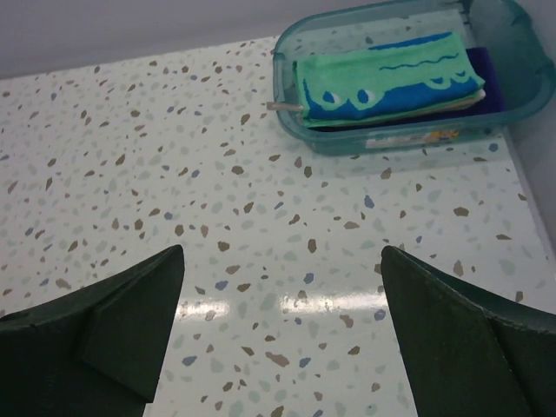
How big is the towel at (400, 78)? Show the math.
Real span ~ 25.1 cm
Edge pixels: (299, 97), (472, 66)
Apparent span = sqrt((472 - 299)**2 + (97 - 66)**2) = 176 px
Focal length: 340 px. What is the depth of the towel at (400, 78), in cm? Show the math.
Distance from the camera = focal length * real span / apparent span = 340 * 25.1 / 176 = 48.5 cm
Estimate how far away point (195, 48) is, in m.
0.689
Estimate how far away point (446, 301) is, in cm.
9.0
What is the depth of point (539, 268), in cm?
41.6
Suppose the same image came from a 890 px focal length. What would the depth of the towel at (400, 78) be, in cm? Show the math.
Distance from the camera = focal length * real span / apparent span = 890 * 25.1 / 176 = 126.9 cm
